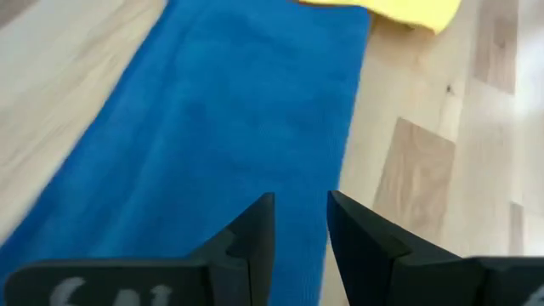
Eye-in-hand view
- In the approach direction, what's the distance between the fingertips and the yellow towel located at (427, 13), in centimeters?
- Approximately 17.0 cm.
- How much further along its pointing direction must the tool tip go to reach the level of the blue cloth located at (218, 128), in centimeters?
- Approximately 7.9 cm.
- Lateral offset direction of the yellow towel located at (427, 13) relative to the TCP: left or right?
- Right.
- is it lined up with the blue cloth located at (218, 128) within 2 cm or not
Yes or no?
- No.
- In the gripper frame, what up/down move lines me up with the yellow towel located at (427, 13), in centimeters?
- 9.1 cm up.
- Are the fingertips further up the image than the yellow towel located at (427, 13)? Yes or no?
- No.
